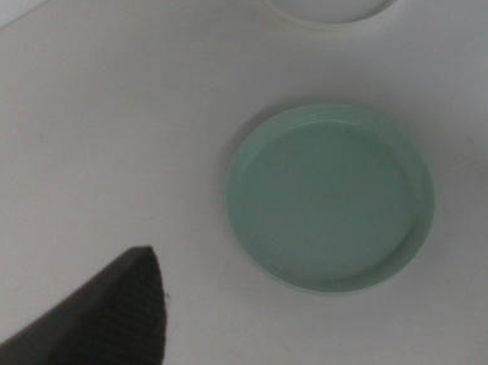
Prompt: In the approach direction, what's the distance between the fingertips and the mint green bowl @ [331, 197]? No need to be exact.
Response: The mint green bowl @ [331, 197] is 39 cm ahead.

